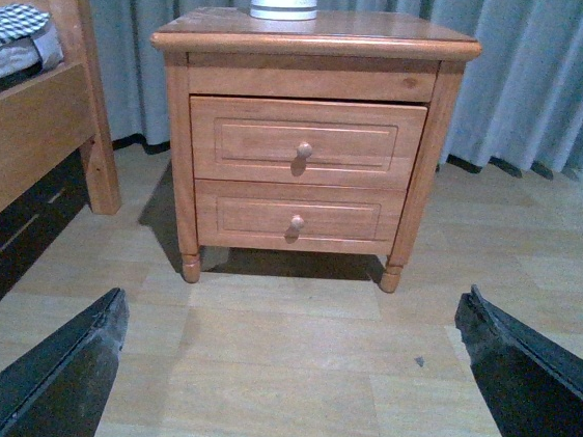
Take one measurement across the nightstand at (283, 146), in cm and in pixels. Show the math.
Physical span ≈ 42.6 cm
Edges: (171, 141), (439, 154)
Apparent span = sqrt((439 - 171)^2 + (154 - 141)^2) = 268 px
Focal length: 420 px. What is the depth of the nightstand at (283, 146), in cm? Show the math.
Depth = focal length * physical span / apparent span = 420 * 42.6 / 268 = 66.8 cm
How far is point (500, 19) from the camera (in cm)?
110.5
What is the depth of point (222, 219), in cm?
75.0
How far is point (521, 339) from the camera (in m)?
0.081
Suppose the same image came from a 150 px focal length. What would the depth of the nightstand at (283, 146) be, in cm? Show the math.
Depth = focal length * physical span / apparent span = 150 * 42.6 / 268 = 23.8 cm
